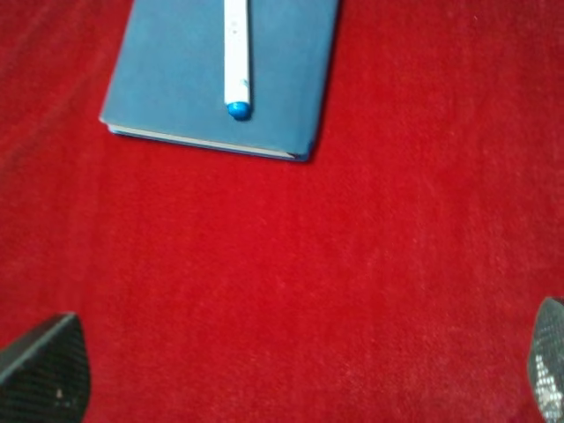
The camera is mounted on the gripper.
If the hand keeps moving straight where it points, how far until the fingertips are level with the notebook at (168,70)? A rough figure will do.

About 30 cm, forward only.

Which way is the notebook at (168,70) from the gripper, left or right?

Going by the photo, left.

